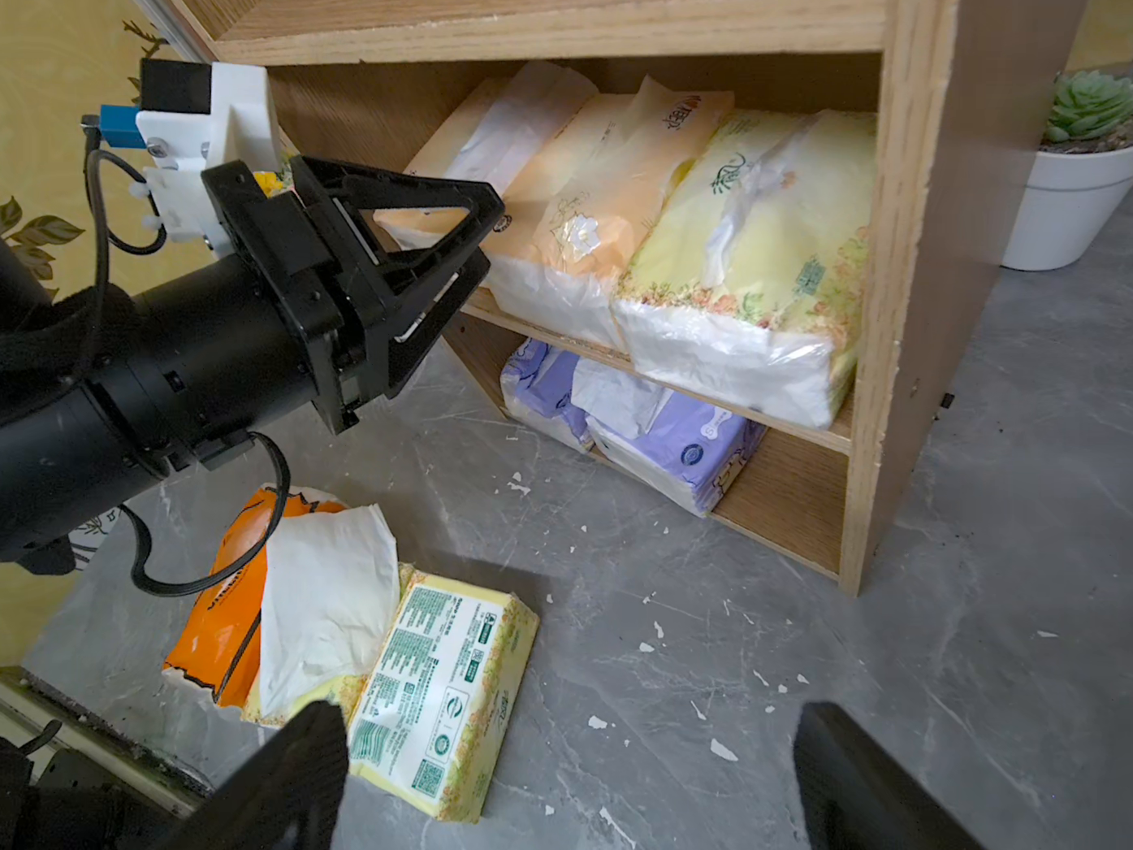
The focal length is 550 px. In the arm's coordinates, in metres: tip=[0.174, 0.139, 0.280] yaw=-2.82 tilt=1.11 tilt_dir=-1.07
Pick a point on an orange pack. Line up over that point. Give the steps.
Orange pack: pixel (216, 653)
Spot straight below the gripper: (733, 802)
Gap right in the picture ≈ -0.338 m
Gap up in the picture ≈ 0.082 m
Picture right, in the arm's axes = (cos(yaw), sin(yaw)) = (cos(-2.82), sin(-2.82)) = (-0.949, -0.316)
Picture up, in the arm's axes = (-sin(yaw), cos(yaw)) = (0.316, -0.949)
Move = gap right · picture right + gap up · picture up = -0.338 · (-0.949, -0.316) + 0.082 · (0.316, -0.949) = (0.347, 0.029) m
New position = tip + move = (0.174, 0.139) + (0.347, 0.029) = (0.521, 0.168) m
Distance to move = √(0.347² + 0.029²) = 0.348 m
Lined up before the move (within 0.02 m)? 0.348 ≥ 0.02, so no
